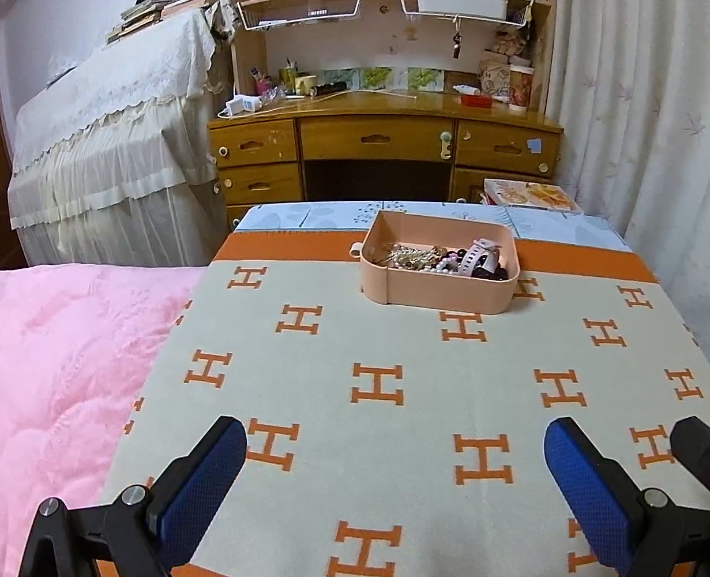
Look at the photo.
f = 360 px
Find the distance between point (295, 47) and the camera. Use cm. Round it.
132

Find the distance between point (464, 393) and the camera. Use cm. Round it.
29

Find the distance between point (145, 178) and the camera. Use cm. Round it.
113

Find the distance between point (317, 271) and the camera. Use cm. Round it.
45

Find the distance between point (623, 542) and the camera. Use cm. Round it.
5

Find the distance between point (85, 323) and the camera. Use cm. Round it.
61

